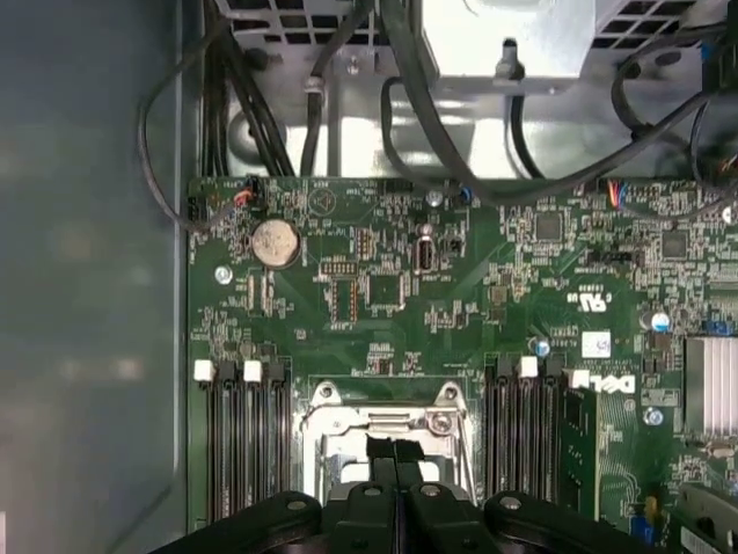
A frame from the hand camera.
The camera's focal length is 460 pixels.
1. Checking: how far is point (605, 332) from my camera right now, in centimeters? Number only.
21.0
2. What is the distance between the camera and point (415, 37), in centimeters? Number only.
13.6
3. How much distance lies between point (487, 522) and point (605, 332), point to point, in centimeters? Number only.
13.6
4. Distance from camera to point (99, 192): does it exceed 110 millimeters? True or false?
True.
